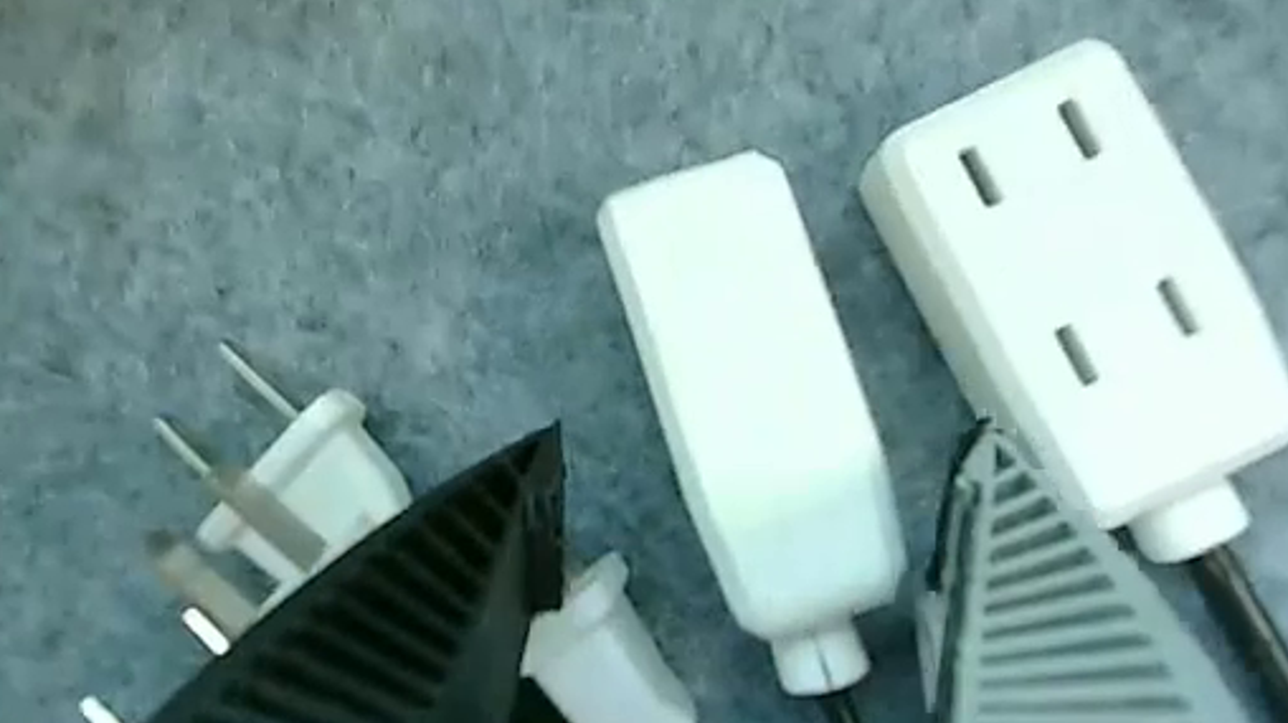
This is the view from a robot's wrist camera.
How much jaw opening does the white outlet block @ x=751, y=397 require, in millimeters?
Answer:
22 mm
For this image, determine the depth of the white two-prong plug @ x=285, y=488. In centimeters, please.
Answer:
14.0 cm
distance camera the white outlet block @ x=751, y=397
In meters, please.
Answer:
0.126 m
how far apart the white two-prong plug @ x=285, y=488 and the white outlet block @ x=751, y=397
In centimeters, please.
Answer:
5.8 cm
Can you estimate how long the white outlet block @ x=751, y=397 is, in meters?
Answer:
0.061 m
